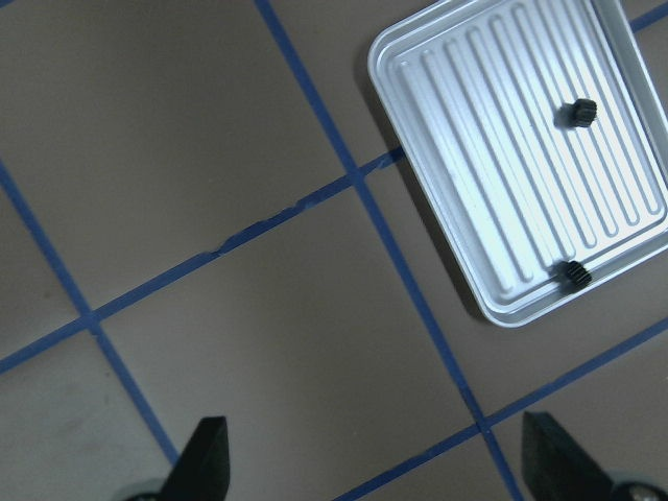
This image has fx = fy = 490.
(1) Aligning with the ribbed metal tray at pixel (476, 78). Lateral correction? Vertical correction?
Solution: Right 99 mm, then up 168 mm.
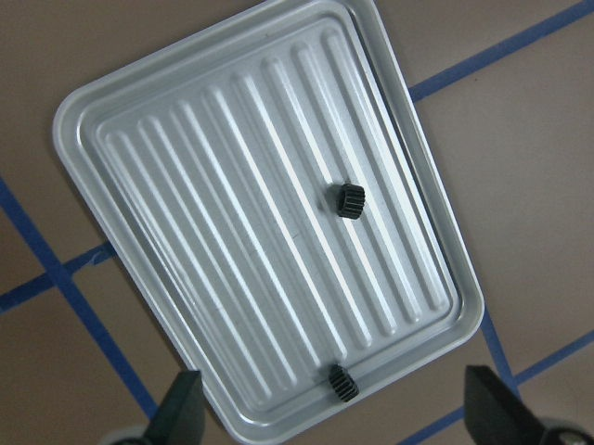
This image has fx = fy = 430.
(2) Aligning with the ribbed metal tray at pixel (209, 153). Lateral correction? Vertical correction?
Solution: Left 67 mm, then up 88 mm.
